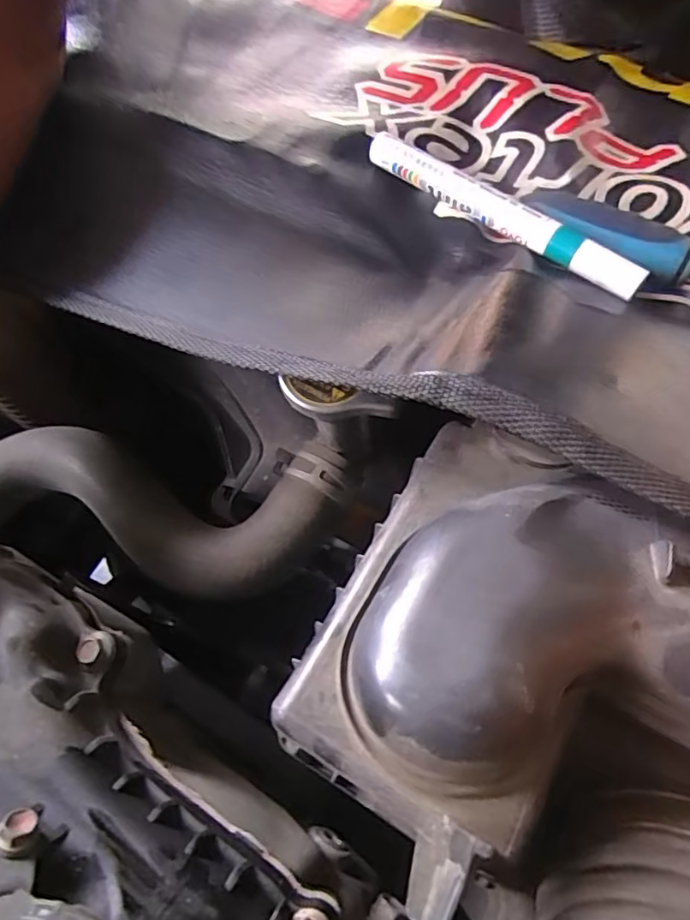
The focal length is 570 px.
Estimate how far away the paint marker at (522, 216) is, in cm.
26.4
